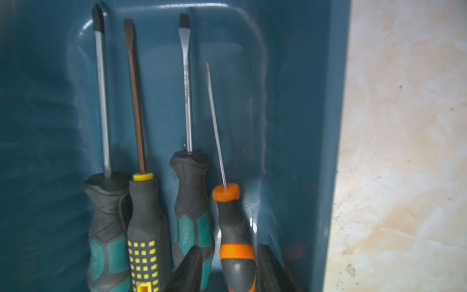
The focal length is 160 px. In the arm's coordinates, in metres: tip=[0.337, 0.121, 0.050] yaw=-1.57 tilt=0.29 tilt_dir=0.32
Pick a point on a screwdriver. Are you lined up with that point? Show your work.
Screwdriver: pixel (237, 251)
Where the gripper would land: (232, 234)
Error right in the image ~ 0.003 m
Error up in the image ~ -0.009 m
Image right, in the arm's axes = (cos(yaw), sin(yaw)) = (cos(-1.57), sin(-1.57)) = (0.001, -1.000)
Image up, in the arm's axes = (-sin(yaw), cos(yaw)) = (1.000, 0.001)
Move = error right * image right + error up * image up = 0.003 * (0.001, -1.000) + (-0.009) * (1.000, 0.001) = (-0.009, -0.003) m
New position = tip + move = (0.337, 0.121) + (-0.009, -0.003) = (0.328, 0.118) m
Distance to move = sqrt((-0.009)**2 + (-0.003)**2) = 0.009 m
Lined up (within 0.02 m)? 0.009 < 0.02, so yes
